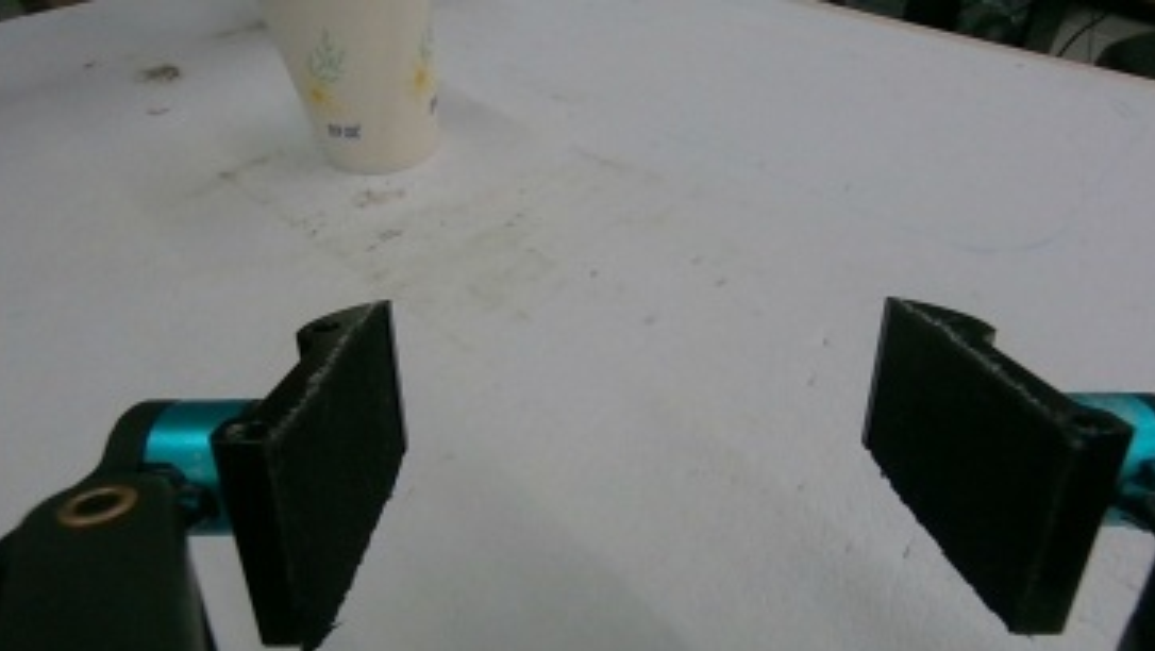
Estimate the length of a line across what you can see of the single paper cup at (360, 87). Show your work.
Actual size ≈ 5.6 cm
Opposite edges: (295, 87), (435, 87)
Size in the image = 435 - 295 = 140 px
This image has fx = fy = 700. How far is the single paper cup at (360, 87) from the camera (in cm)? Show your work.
Depth = focal length * actual size / size in the image = 700 * 5.6 / 140 = 28.0 cm
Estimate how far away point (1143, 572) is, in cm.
16.1
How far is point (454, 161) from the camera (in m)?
0.308
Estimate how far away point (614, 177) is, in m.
0.295
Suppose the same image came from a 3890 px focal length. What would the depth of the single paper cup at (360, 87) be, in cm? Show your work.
Depth = focal length * actual size / size in the image = 3890 * 5.6 / 140 = 155.6 cm
